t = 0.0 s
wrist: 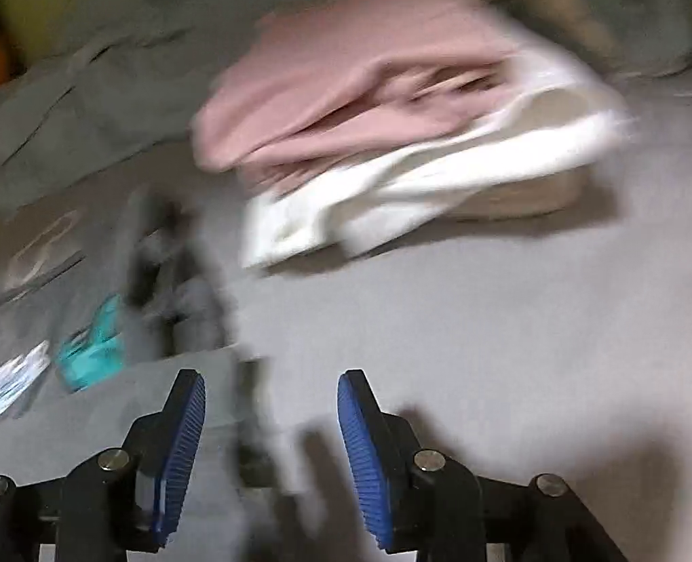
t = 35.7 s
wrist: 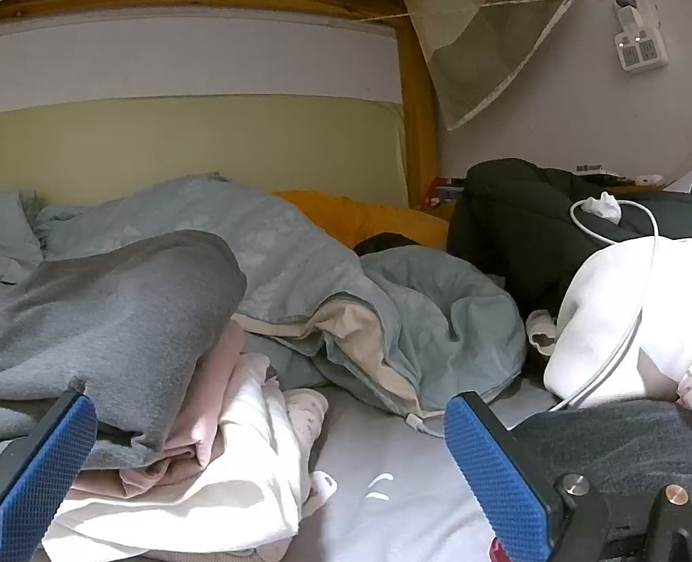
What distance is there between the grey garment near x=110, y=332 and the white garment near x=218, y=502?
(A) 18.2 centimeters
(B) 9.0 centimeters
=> (B) 9.0 centimeters
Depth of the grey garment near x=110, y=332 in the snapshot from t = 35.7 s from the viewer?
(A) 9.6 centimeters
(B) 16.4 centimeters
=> (B) 16.4 centimeters
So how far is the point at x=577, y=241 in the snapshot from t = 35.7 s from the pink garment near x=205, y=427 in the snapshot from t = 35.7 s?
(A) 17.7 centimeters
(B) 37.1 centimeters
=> (B) 37.1 centimeters
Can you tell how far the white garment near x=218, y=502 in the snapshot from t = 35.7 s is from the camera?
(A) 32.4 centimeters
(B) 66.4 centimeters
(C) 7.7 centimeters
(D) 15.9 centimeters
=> (D) 15.9 centimeters
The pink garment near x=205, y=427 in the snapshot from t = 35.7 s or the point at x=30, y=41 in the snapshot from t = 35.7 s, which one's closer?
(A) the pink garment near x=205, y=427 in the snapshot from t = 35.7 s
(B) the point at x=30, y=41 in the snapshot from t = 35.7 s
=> (A) the pink garment near x=205, y=427 in the snapshot from t = 35.7 s
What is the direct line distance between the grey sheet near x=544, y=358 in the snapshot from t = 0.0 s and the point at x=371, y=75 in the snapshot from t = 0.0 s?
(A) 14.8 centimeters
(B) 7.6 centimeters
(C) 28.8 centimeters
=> (A) 14.8 centimeters
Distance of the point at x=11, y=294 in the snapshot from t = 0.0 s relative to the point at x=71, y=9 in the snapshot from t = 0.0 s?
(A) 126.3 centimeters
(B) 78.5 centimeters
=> (B) 78.5 centimeters
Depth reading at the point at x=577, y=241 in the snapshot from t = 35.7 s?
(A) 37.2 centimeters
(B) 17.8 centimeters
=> (A) 37.2 centimeters
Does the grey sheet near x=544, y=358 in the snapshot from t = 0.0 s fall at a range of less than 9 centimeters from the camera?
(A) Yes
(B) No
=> (B) No
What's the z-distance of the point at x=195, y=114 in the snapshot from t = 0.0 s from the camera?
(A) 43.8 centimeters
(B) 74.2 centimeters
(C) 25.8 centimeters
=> (A) 43.8 centimeters
